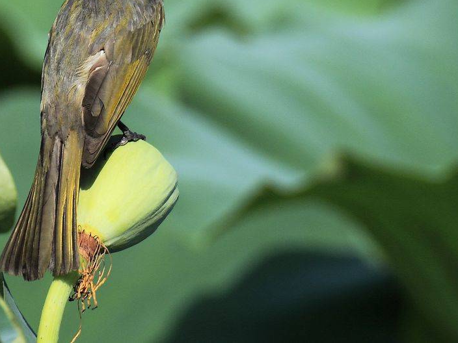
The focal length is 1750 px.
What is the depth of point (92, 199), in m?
0.81
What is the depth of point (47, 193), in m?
0.78
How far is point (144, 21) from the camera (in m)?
0.85
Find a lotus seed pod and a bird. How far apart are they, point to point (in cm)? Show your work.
Lotus seed pod: pixel (126, 195), depth: about 80.7 cm
Bird: pixel (93, 81), depth: about 82.4 cm
Difference across the image: about 5.5 cm
Depth difference = 82.4 - 80.7 = 1.7 cm
Distance = sqrt(difference across the image^2 + depth difference^2) = sqrt(5.5^2 + 1.7^2) = 5.8 cm
